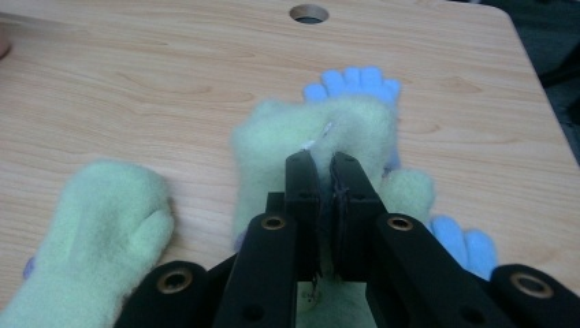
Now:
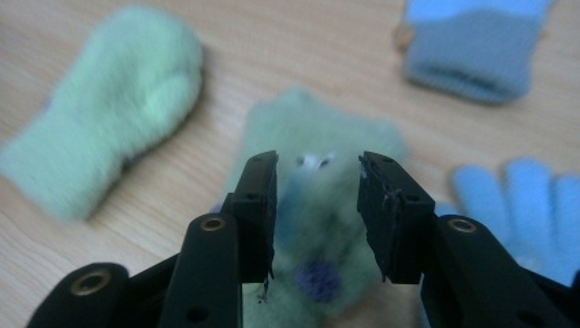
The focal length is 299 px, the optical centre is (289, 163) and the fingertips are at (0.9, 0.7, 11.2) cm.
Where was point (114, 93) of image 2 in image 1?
[102, 243]
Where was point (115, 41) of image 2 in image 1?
[92, 198]
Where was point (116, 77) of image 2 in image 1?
[101, 228]
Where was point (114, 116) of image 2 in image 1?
[107, 263]
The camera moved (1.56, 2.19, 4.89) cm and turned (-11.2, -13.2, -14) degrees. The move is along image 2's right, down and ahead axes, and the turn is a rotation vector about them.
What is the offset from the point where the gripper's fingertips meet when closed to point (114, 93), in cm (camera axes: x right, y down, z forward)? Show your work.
Match in image 1: (102, 243)
Lens distortion: small
Corrected for the turn = (102, 243) rotated by (11.2, 13.2, 14) degrees = (184, 144)
Shift in x = 184 − 114 = 70 px
Pixels from centre = 184 − 289 = -105 px
Depth = (focal length × move right − pixels from centre × move ahead) ÷ shift = (299 × 1.56 − (-105) × 4.89) ÷ 70 = (466.44 − (-513.45)) ÷ 70 = 979.89 ÷ 70 = 14.0 cm
Right of the camera = (x − centre x) × depth ÷ focal length = (114 − 289) × 14.0 ÷ 299 = -8.2 cm
Down from the camera = (y − centre y) × depth ÷ focal length = (93 − 163) × 14.0 ÷ 299 = -3.3 cm
Offset = (right, down, depth) − fingertips = (-8.2, -3.3, 14.0) − (0.9, 0.7, 11.2) = (-9.1, -4.0, 2.8) cm
Between the fingers? no
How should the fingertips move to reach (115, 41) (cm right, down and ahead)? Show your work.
Match in image 1: (92, 198)
Lens distortion: small
Corrected for the turn = (92, 198) rotated by (11.2, 13.2, 14) degrees = (182, 103)
Shift in x = 182 − 115 = 67 px
Pixels from centre = 182 − 289 = -107 px
Depth = (focal length × move right − pixels from centre × move ahead) ÷ shift = (299 × 1.56 − (-107) × 4.89) ÷ 67 = (466.44 − (-523.23)) ÷ 67 = 989.67 ÷ 67 = 14.8 cm
Right of the camera = (x − centre x) × depth ÷ focal length = (115 − 289) × 14.8 ÷ 299 = -8.6 cm
Down from the camera = (y − centre y) × depth ÷ focal length = (41 − 163) × 14.8 ÷ 299 = -6.0 cm
Offset = (right, down, depth) − fingertips = (-8.6, -6.0, 14.8) − (0.9, 0.7, 11.2) = (-9.5, -6.7, 3.6) cm
Between the fingers? no
